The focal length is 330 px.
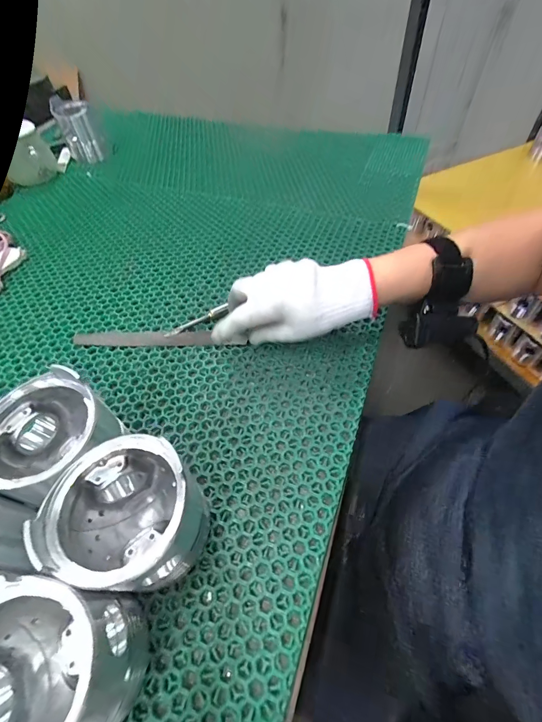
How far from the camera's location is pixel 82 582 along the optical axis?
17.5 centimetres

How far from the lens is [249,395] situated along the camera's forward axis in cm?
33.4

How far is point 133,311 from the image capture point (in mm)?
412

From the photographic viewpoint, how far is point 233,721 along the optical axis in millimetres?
200

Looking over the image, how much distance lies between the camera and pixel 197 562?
0.823 feet

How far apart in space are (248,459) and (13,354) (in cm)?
29.9

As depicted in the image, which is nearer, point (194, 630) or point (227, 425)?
point (194, 630)

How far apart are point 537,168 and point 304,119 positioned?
853 mm

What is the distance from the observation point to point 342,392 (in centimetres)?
33.4

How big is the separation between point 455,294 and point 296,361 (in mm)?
170

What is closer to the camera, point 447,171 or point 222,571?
point 222,571

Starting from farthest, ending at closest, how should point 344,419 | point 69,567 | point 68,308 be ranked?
point 68,308 → point 344,419 → point 69,567

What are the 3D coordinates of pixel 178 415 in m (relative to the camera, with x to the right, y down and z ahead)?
(-0.091, 0.054, 0.323)

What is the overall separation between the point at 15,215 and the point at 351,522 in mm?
702

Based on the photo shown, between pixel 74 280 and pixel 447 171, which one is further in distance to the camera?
pixel 447 171

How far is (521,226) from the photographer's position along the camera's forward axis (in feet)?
0.941

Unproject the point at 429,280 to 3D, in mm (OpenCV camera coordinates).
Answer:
(151, -77, 312)

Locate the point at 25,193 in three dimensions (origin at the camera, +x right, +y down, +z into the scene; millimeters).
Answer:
(-435, -297, 584)

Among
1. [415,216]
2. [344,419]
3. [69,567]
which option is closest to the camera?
[69,567]

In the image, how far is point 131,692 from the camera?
0.683ft

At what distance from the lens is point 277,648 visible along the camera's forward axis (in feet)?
0.717

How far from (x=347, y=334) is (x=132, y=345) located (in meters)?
0.245

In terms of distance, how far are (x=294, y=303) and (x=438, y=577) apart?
284 millimetres
